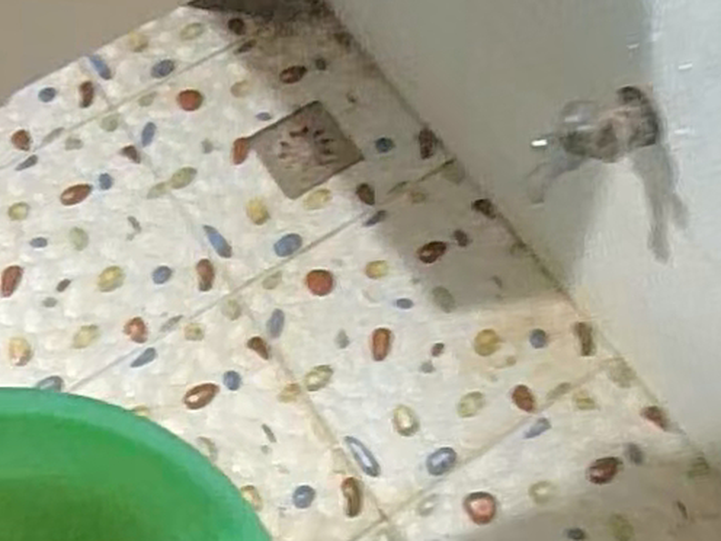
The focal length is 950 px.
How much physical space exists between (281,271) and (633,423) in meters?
0.42

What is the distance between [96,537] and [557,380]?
0.53 m

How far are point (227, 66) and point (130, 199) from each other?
0.22m

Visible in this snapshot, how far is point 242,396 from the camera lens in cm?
102.6

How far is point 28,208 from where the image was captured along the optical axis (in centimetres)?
114.6

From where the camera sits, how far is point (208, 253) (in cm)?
110.2

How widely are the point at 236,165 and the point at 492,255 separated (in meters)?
0.33

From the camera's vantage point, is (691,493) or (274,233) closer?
(691,493)

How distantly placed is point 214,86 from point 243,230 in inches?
8.43

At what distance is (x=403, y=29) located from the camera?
118.4cm

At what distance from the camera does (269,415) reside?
39.89 inches

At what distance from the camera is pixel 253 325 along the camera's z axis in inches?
41.73

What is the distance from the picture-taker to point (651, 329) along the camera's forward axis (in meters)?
0.99

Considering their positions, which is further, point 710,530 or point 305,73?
point 305,73

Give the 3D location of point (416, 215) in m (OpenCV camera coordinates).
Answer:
(0.066, -0.064, 1.112)

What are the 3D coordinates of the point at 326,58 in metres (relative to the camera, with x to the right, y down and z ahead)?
(-0.043, -0.269, 1.209)

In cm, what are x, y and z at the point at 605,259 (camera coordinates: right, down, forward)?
(25.8, -1.1, 99.5)

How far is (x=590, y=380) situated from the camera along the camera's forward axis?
1.01m

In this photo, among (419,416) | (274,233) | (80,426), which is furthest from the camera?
(274,233)

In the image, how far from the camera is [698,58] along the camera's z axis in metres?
0.83

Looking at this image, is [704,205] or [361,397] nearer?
[704,205]

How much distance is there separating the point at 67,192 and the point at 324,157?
311mm

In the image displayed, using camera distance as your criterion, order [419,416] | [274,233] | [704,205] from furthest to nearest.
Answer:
[274,233]
[419,416]
[704,205]
